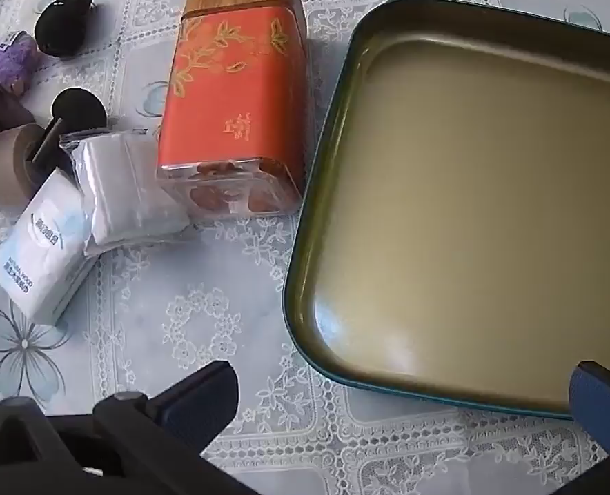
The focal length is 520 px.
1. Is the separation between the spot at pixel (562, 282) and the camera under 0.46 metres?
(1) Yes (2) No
1
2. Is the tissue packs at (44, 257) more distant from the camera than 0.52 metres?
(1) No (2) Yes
1
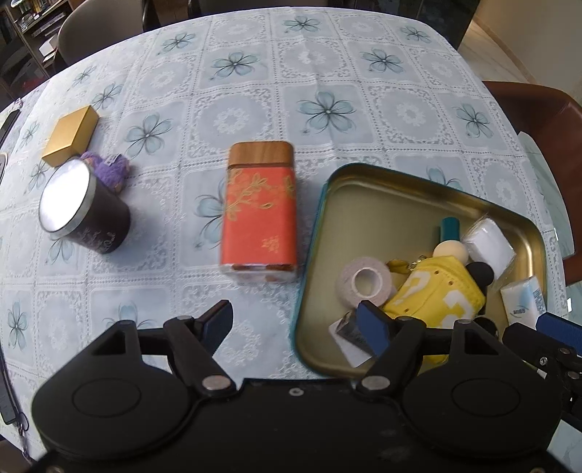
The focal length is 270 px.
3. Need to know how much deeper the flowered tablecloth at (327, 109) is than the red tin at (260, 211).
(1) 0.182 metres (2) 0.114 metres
2
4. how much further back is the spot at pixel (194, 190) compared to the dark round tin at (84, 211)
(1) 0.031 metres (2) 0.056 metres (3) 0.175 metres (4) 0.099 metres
4
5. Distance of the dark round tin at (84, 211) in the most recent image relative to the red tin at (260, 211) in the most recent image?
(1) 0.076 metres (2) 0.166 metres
2
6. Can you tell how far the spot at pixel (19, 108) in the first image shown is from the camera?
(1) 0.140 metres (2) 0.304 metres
2
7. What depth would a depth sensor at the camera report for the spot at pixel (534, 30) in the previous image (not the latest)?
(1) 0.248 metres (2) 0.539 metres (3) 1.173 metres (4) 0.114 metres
1
